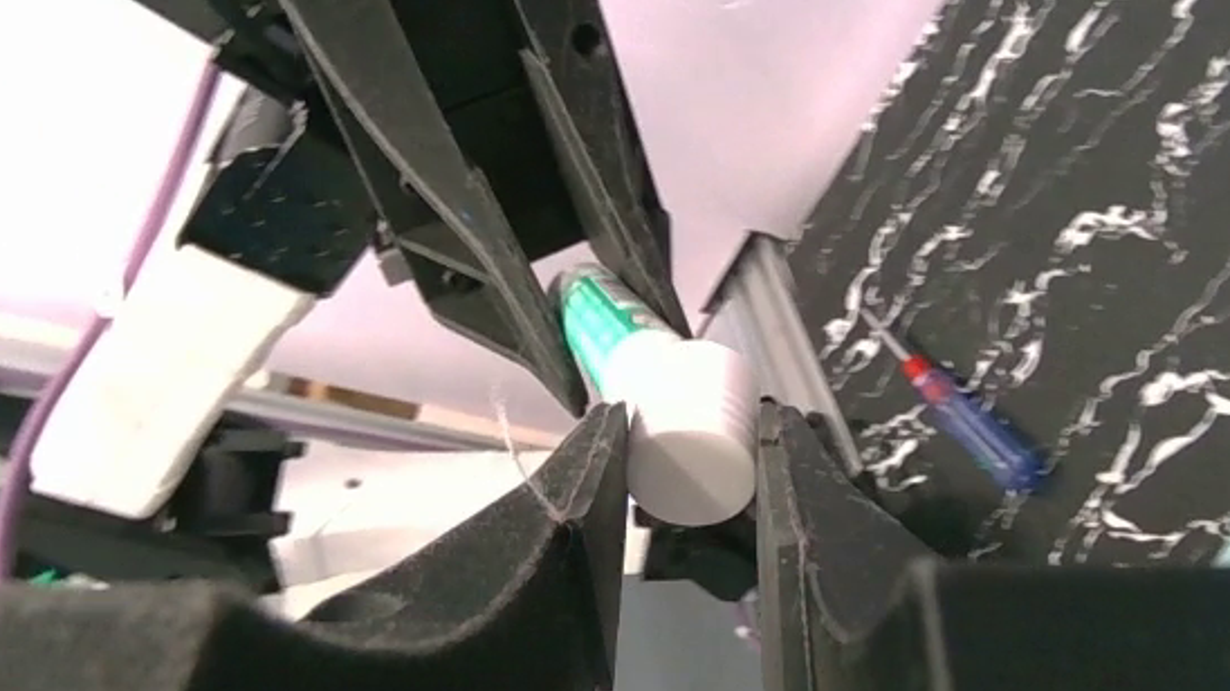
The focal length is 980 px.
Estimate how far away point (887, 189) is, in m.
0.693
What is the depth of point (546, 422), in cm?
91.6
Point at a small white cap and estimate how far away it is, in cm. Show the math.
Position in the image: (681, 380)
Endpoints: (681, 339), (681, 523)
Size in pixels = 523 - 339 = 184 px
Actual size: about 2.9 cm
Distance from the camera = focal length * actual size / size in pixels = 980 * 2.9 / 184 = 15.4 cm
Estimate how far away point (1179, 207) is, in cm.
46.7
